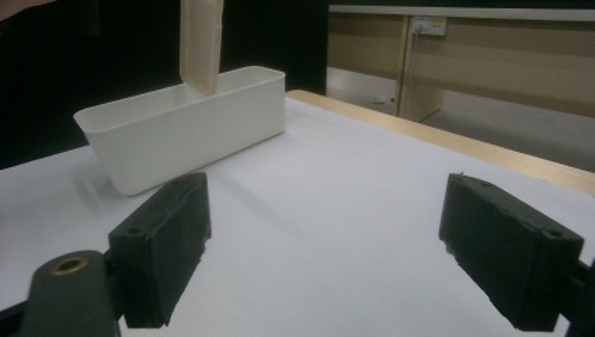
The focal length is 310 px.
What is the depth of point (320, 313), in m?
0.231
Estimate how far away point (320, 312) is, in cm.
23.1
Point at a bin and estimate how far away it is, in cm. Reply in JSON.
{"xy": [183, 138], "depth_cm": 38.3}
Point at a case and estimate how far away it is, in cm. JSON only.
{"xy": [202, 42], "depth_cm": 39.5}
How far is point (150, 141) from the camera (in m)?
0.358
